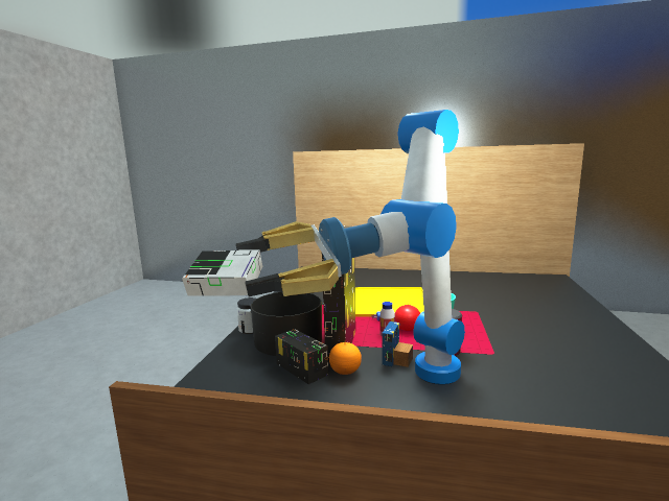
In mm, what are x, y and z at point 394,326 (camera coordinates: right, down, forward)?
(154, 194, 1034)

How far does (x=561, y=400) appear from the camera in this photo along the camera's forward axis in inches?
33.70

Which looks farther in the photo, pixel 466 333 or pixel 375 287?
pixel 375 287

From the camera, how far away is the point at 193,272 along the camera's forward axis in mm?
531

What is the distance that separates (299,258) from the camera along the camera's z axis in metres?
1.939

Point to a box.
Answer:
(302,355)

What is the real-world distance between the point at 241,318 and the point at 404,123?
736mm

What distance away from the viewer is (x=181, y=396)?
732mm

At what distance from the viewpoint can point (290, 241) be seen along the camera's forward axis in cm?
62.2

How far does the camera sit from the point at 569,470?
613mm

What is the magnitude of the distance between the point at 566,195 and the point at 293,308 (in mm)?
1205

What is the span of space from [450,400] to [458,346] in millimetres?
126

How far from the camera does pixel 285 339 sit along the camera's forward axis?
3.267 ft

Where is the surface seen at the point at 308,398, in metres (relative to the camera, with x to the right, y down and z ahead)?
(-0.056, 0.325, 0.888)

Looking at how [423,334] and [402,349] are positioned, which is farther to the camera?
[402,349]

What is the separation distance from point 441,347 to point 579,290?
912mm

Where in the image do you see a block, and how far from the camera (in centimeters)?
(402, 354), 100.2 centimeters

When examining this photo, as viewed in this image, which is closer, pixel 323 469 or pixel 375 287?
pixel 323 469

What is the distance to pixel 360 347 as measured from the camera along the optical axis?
111.7 cm

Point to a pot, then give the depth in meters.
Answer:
[283,325], 1.051 meters
